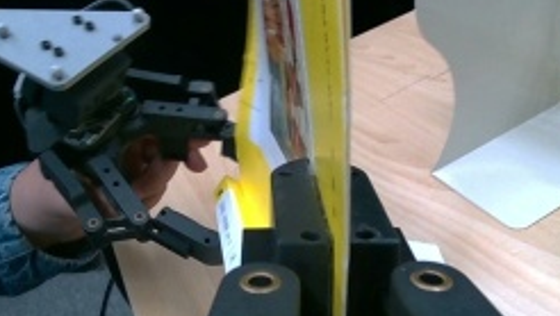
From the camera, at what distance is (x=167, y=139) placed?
301mm

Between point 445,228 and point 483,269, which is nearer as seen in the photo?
point 483,269

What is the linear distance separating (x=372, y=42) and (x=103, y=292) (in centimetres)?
105.5

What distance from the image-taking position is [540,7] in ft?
1.190

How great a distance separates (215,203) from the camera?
1.400 feet

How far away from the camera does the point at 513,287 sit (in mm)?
293

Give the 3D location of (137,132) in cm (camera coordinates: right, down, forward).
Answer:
(-8.2, -1.4, 28.5)

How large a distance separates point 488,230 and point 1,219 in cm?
32.4

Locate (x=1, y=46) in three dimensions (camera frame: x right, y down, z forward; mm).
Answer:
(-130, -52, 228)

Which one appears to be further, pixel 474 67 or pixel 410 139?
pixel 410 139

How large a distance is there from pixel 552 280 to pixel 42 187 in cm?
31.6

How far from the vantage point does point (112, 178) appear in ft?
0.839

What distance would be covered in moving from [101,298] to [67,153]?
1.173 meters

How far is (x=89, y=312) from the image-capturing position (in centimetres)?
127.7

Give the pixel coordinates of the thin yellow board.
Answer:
(319, 62)

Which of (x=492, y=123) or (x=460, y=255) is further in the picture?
(x=492, y=123)

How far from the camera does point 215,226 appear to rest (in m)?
0.402

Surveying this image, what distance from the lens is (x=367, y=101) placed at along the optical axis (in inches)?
19.73
